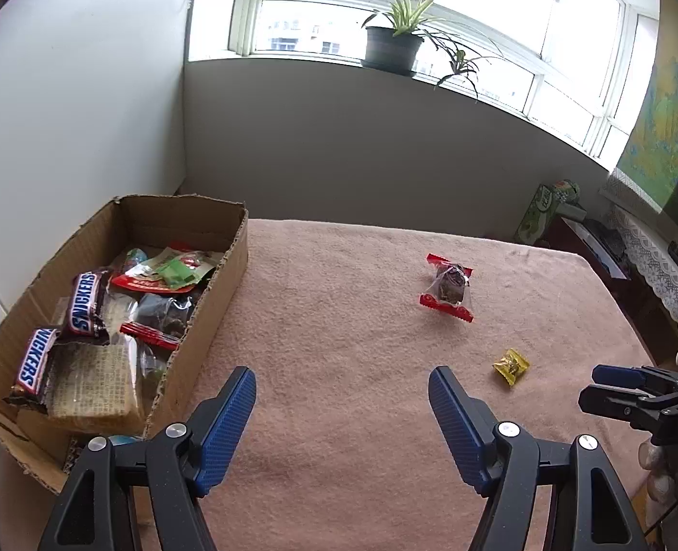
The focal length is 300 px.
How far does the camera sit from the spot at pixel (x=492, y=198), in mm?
863 millimetres
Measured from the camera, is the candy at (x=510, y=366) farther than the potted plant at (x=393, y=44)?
no
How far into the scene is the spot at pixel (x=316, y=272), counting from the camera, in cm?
29.3 centimetres
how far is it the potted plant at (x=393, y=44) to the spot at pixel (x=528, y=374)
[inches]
28.5 inches
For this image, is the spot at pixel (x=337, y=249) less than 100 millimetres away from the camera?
no
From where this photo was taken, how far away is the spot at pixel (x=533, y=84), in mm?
1203 millimetres
